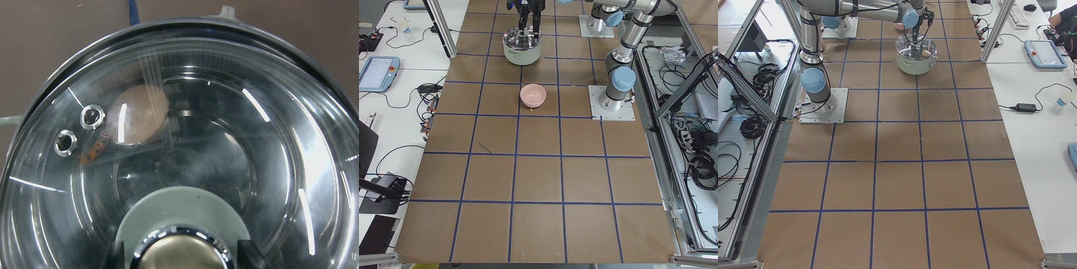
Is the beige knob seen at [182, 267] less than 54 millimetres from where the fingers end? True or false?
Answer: true
